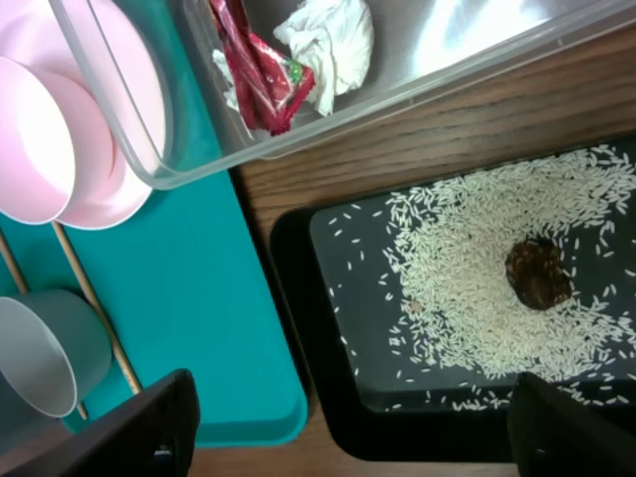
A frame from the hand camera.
Does the end effector need a leftward or rightward shift to align with the plate near (20,35)? left
Let me know the depth of the plate near (20,35). Round it. Don't use digits. thirty-three centimetres
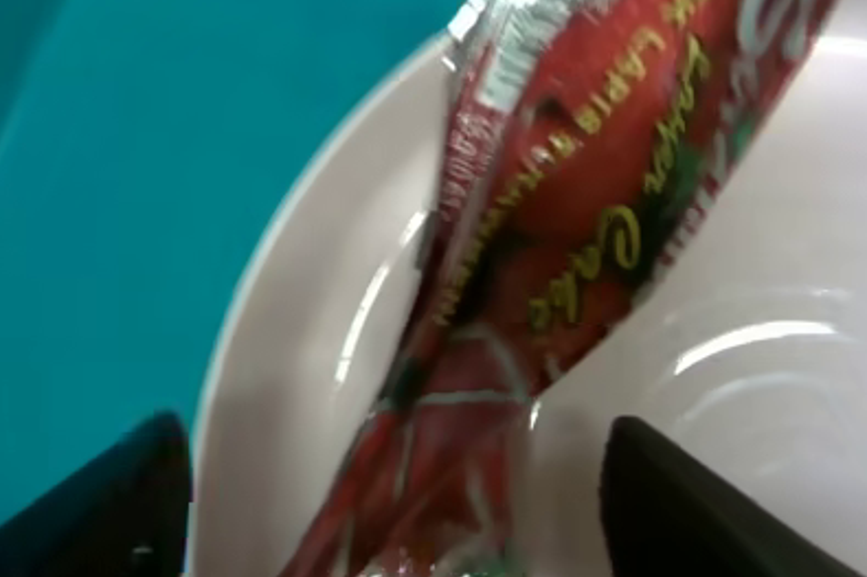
Does the end effector need a leftward or rightward shift to align with the white plate near (861,347)? right
Let me know the depth of the white plate near (861,347). Round it. Don't use digits. eleven centimetres
